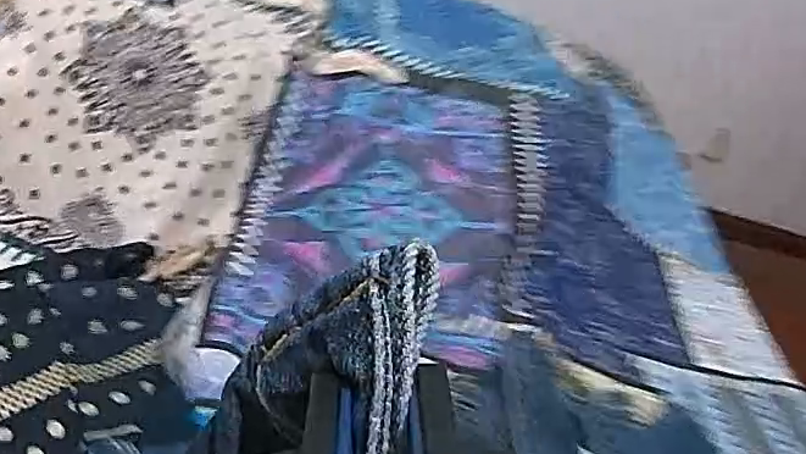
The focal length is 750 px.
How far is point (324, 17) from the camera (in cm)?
62.6
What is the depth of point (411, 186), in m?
0.538
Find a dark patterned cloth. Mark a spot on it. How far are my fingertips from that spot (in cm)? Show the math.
Where the fingertips would meet: pixel (380, 397), depth ≈ 13.1 cm
Dark patterned cloth: pixel (363, 167), depth ≈ 54.3 cm
Ahead = object depth - fingertip depth = 54.3 - 13.1 = 41.2 cm
Right of the fingertips ≈ -1.2 cm
Down from the fingertips ≈ -6.0 cm
Distance = √(ahead² + right² + down²) = √(41.2² + (-1.2)² + (-6.0)²) = 41.7 cm
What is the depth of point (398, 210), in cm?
52.0
